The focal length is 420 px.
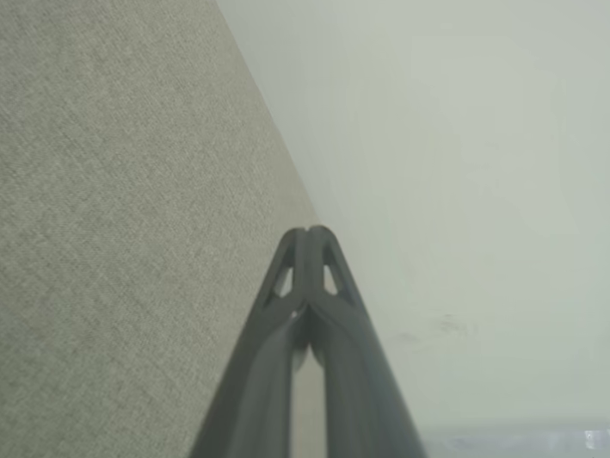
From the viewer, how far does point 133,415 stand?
196 millimetres

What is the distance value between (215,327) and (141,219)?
0.259ft

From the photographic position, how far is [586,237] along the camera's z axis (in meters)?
0.721

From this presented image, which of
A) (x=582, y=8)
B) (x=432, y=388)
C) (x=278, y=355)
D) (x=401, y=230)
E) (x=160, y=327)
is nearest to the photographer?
(x=278, y=355)

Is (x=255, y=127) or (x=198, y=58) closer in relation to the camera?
(x=198, y=58)

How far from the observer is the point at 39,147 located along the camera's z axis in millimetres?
173

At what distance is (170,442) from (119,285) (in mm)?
81

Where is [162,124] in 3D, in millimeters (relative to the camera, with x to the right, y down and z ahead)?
(-82, -61, 246)

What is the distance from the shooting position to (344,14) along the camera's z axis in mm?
563

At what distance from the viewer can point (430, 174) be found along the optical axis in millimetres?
696

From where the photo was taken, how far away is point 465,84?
0.595m

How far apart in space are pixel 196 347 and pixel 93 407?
65mm

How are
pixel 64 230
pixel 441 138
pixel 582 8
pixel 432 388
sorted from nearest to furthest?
pixel 64 230, pixel 582 8, pixel 441 138, pixel 432 388

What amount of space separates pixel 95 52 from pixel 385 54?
465 millimetres

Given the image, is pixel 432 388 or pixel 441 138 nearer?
pixel 441 138

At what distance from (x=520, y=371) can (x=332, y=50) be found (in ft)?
2.791

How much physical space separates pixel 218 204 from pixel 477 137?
19.73 inches

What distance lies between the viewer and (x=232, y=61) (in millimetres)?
344

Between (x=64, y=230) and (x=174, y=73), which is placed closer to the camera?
(x=64, y=230)

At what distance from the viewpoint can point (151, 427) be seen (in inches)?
8.00

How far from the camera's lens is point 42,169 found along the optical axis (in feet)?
0.569

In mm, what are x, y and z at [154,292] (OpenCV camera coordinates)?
(-75, 31, 218)

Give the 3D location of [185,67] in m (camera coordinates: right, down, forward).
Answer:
(-0.079, -0.108, 0.280)
